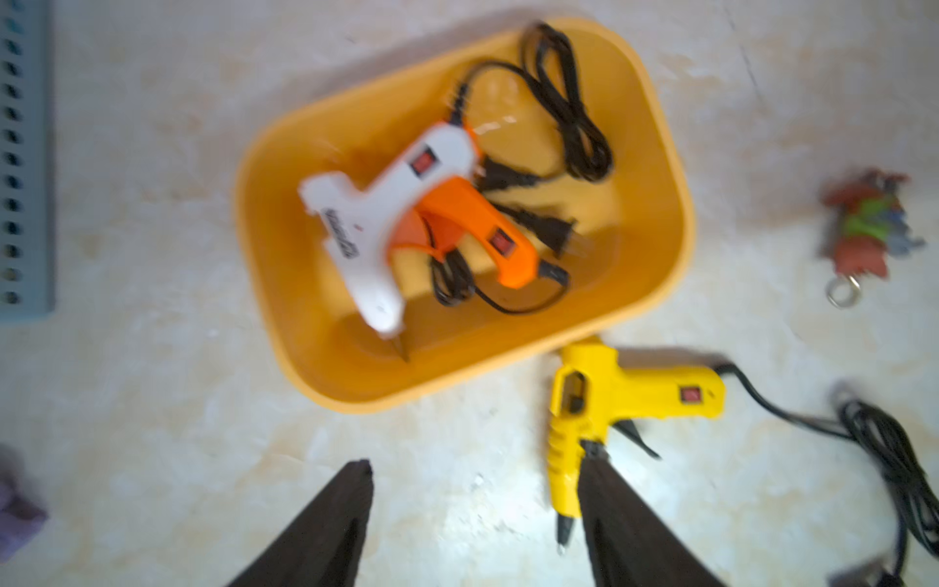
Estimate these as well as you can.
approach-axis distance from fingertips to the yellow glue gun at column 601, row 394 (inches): 4.1
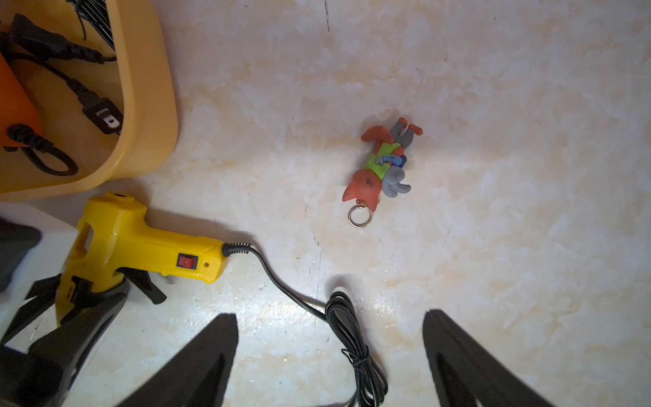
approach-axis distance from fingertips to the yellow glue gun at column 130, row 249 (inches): 3.2
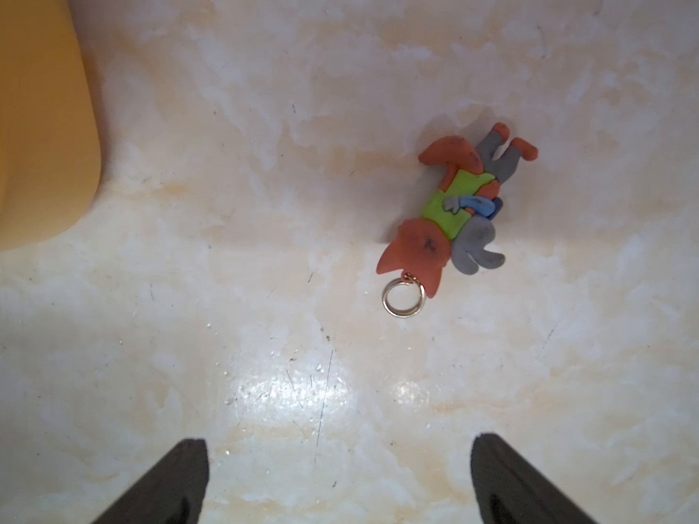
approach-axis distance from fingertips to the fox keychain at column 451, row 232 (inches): 3.0
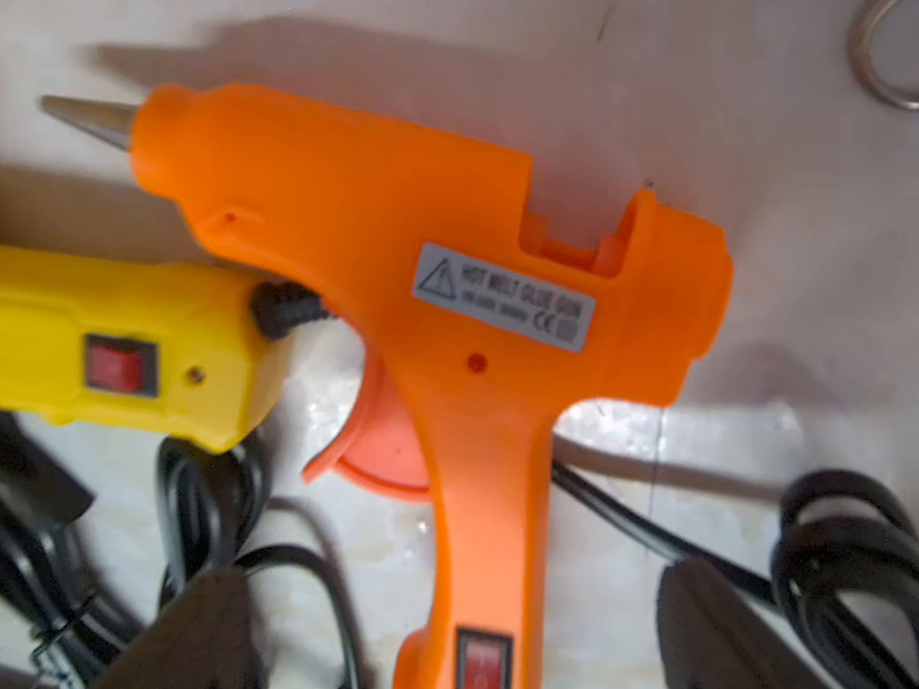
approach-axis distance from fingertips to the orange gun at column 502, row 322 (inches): 0.8
